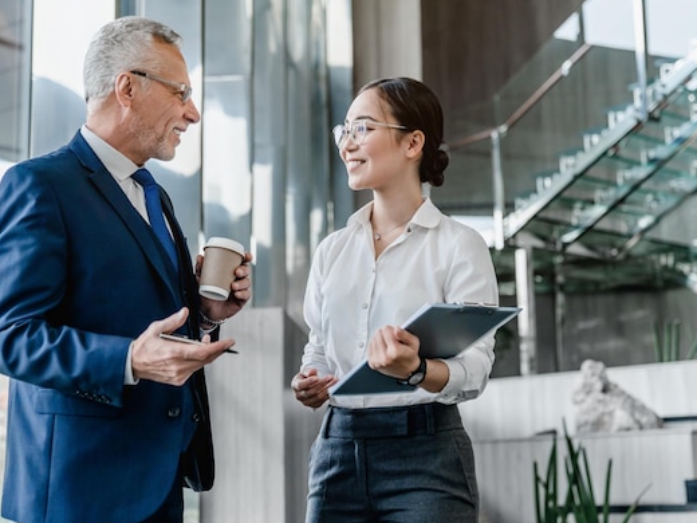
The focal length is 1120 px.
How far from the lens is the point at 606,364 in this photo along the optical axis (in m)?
7.64

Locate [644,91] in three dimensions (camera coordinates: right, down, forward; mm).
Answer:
(1926, -1105, 7244)

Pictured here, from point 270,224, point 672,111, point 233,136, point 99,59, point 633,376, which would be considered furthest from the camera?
point 672,111

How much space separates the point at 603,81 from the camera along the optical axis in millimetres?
7498

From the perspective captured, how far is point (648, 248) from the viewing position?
7.47m

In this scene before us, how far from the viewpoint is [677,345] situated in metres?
7.09

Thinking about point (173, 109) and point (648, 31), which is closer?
point (173, 109)

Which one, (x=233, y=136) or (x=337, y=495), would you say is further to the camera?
(x=233, y=136)

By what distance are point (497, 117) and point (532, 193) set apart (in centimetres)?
69

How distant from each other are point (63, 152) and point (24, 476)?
0.45 metres

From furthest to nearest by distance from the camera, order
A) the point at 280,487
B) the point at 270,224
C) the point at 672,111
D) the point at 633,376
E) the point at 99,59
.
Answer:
the point at 672,111 → the point at 633,376 → the point at 270,224 → the point at 280,487 → the point at 99,59

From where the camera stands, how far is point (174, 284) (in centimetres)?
158

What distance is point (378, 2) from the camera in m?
6.81

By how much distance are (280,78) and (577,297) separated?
3.19 m

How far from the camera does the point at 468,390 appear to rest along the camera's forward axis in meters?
1.65

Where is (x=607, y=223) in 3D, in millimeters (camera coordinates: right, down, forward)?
(1760, -259, 7545)

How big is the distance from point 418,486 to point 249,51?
299 cm

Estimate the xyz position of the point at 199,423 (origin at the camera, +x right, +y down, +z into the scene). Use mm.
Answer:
(-210, 227, 1570)

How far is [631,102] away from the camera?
7401mm

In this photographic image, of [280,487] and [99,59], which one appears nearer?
[99,59]

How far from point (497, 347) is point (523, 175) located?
121cm

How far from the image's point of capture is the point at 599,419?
5.31m

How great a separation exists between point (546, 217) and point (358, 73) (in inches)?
68.1
